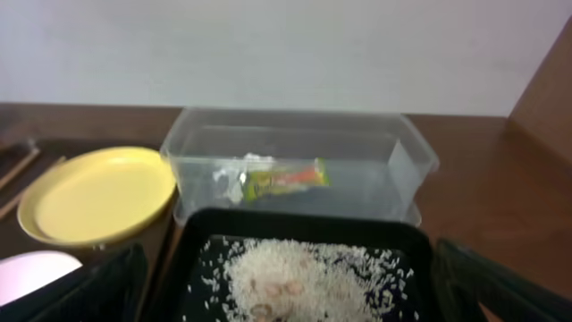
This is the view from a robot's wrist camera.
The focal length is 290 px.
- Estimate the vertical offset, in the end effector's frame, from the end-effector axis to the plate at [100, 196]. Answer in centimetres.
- The up/down offset of the plate at [100, 196] from the tool axis, in the end effector's frame, is 13.9 cm down.
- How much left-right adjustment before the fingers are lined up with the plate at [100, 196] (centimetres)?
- In the left-right direction, the plate at [100, 196] is displaced from the claw by 25.4 cm left.
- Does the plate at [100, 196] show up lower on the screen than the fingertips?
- No.
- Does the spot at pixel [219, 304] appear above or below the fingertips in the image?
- In the image, the spot at pixel [219, 304] is below the fingertips.
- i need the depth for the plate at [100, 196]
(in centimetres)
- Seen from the camera, the plate at [100, 196] lies at a depth of 39.6 cm.
